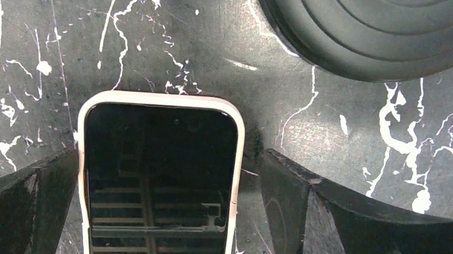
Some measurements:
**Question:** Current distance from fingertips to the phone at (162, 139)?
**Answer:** Looks like 8 mm.

